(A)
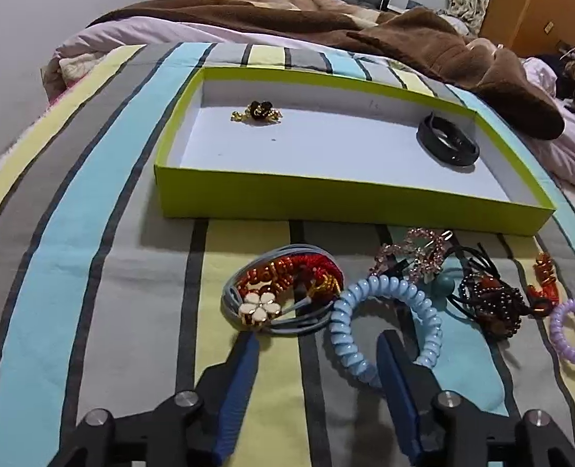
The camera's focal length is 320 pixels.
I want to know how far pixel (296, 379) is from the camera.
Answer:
0.118 m
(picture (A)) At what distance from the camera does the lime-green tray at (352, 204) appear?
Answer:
0.166 m
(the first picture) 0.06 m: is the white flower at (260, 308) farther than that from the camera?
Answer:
yes
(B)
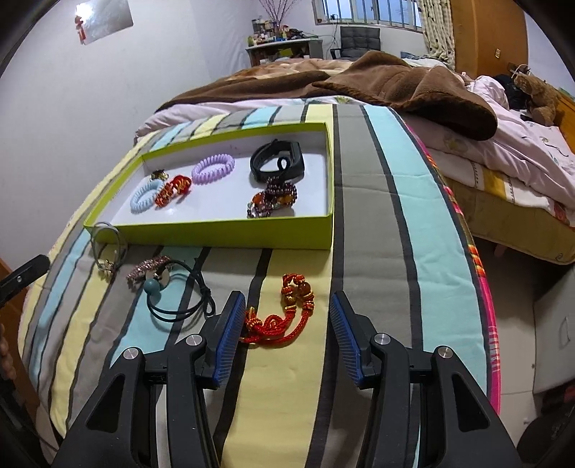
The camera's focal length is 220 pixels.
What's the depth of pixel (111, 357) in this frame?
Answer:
0.115 m
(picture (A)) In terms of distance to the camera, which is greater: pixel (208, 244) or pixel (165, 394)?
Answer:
pixel (208, 244)
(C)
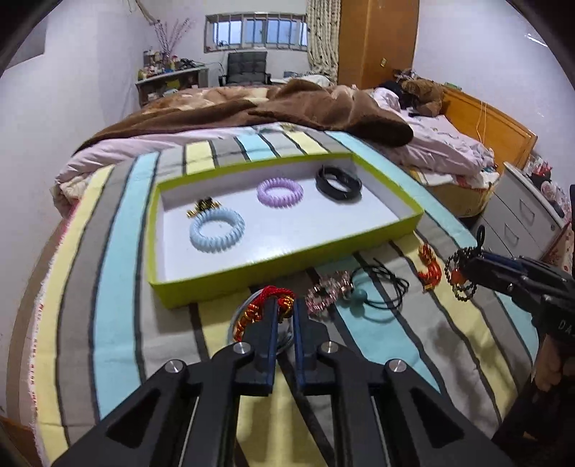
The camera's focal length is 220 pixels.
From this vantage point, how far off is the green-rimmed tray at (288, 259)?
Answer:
0.167 m
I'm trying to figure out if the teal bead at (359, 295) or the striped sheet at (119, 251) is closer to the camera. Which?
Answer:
the teal bead
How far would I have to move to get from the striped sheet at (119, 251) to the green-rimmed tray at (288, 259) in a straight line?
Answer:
0.182 m
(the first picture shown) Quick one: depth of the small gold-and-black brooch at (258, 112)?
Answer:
0.231 m
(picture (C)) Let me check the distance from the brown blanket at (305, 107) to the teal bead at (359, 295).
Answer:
0.702 m
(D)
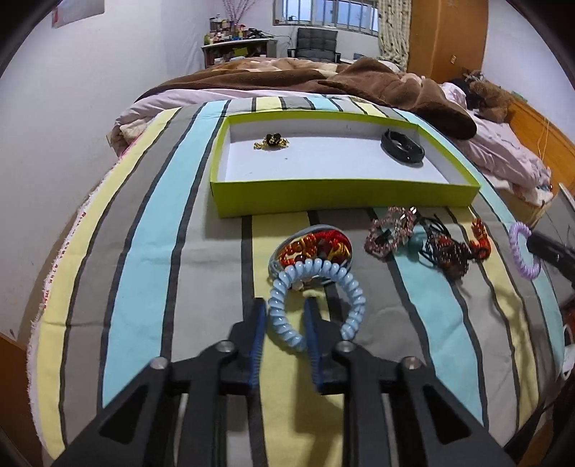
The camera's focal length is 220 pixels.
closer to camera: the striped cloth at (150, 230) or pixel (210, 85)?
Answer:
the striped cloth at (150, 230)
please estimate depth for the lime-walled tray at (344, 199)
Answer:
0.168 m
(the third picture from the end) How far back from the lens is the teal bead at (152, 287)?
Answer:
0.143 m
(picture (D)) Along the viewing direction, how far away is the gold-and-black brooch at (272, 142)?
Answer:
0.225 m
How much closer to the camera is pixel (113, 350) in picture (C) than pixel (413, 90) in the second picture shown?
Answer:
0.266 m
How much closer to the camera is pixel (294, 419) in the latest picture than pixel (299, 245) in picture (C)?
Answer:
0.122 m
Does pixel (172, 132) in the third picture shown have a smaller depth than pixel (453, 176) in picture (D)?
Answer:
no
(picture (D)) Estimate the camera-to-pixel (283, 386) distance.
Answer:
0.100 m
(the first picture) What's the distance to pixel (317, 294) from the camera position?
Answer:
0.133 m
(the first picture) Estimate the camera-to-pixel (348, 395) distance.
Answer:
0.114 m
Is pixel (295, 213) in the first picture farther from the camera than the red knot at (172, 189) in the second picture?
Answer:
no
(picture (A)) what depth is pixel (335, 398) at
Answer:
0.113 m
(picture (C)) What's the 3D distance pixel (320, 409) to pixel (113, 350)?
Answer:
0.160 m
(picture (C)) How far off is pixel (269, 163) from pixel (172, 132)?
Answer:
0.491 m
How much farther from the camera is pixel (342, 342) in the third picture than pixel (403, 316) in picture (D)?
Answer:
0.027 m
